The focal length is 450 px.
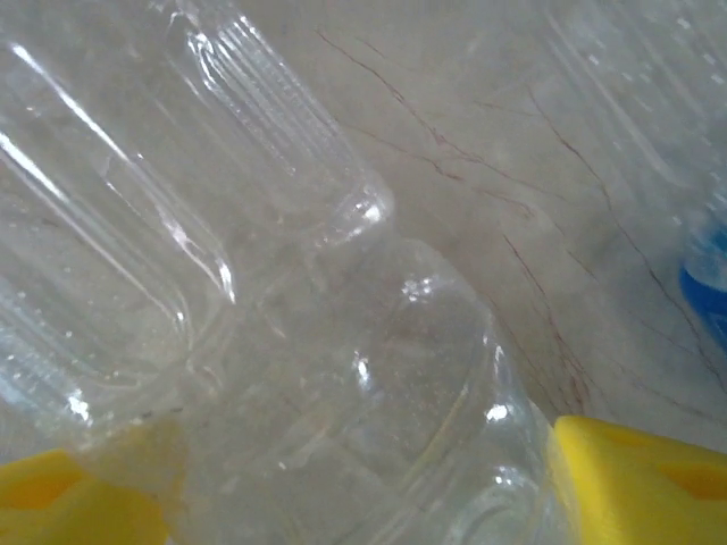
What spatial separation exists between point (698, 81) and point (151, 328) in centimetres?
14.5

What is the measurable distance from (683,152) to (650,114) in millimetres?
11

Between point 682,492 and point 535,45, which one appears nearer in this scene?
point 682,492

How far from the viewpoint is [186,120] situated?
0.11 metres

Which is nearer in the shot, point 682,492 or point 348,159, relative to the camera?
point 682,492

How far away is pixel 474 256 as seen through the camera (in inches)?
4.24

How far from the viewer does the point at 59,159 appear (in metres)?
0.12

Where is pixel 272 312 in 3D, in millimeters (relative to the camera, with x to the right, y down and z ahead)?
(-23, 10, 117)

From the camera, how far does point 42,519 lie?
58mm

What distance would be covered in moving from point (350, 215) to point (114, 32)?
0.249ft

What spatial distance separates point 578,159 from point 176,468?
0.11 metres

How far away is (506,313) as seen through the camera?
0.357 ft

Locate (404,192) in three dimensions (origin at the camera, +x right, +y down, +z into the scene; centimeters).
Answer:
(1.1, -2.0, 10.8)

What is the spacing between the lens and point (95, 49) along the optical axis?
0.372 ft

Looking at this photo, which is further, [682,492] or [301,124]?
[301,124]

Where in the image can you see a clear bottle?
(375, 432)

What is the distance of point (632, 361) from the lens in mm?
106

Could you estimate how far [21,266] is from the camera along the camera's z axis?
0.414ft
